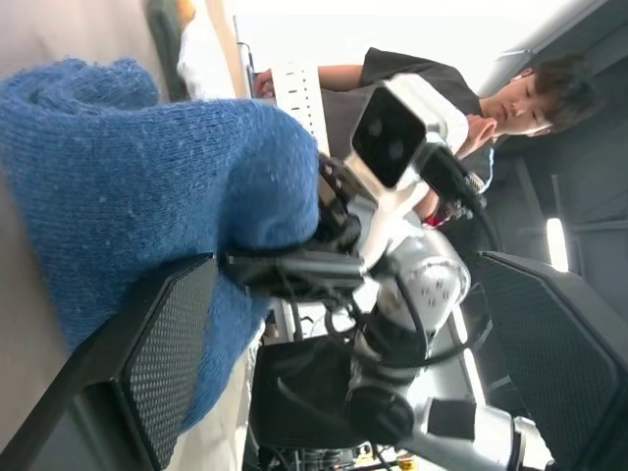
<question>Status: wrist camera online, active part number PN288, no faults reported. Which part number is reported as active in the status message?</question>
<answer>The active part number is PN288.</answer>
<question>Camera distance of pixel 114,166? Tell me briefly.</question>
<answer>Roughly 2.9 inches from the viewpoint.</answer>
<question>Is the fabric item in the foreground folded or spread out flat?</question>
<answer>The fabric item in the foreground is folded.</answer>
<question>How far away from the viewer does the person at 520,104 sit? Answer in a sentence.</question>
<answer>I'd say 37.7 inches.</answer>
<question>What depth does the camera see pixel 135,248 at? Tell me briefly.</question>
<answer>3.2 inches.</answer>
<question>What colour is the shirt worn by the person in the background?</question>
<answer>The person in the background is wearing a black shirt.</answer>
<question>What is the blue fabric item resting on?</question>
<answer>The blue fabric item is resting on a light-coloured surface.</answer>
